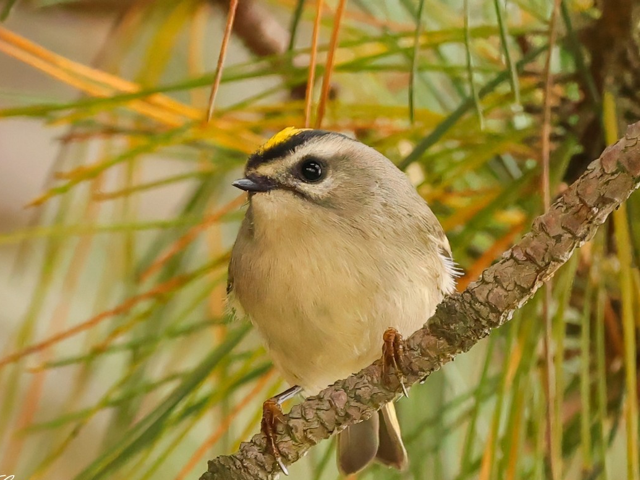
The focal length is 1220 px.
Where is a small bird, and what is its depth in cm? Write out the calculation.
Pixel: (334, 270)
Edges: (313, 130), (361, 469)
Size in the image = sqrt((361 - 313)^2 + (469 - 130)^2) = 342 px
Actual size ≈ 7.8 cm
Distance = focal length * actual size / size in the image = 1220 * 7.8 / 342 = 27.8 cm
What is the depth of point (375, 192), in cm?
28.7
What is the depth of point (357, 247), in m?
0.27
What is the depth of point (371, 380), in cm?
22.2
